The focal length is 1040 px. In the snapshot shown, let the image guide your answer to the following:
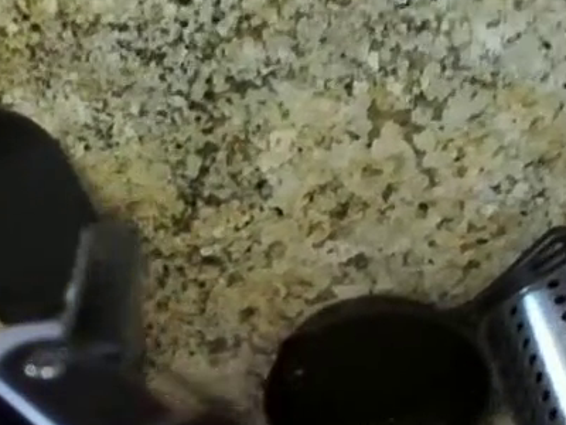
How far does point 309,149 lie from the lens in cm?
64.5

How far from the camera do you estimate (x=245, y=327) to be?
729 mm

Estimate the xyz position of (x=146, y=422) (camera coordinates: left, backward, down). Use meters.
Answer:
(0.013, -0.101, 0.020)

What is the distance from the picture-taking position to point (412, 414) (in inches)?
29.68

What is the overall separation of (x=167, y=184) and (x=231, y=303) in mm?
109

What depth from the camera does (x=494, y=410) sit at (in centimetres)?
75.6

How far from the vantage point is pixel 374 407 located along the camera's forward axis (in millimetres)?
750

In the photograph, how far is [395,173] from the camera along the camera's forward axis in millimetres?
662

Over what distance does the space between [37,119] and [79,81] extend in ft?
0.124

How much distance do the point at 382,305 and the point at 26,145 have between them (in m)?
0.264

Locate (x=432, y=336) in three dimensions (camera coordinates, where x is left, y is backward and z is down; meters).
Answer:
(-0.101, -0.718, 0.084)

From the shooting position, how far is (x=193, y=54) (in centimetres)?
60.0

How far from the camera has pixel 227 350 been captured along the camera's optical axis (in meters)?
0.740

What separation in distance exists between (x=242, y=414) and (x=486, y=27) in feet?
1.132

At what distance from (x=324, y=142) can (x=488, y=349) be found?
19.4cm

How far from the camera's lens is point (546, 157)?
2.176 feet

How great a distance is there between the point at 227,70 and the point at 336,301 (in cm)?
19.6

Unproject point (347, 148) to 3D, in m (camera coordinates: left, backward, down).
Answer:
(-0.039, -0.647, -0.040)
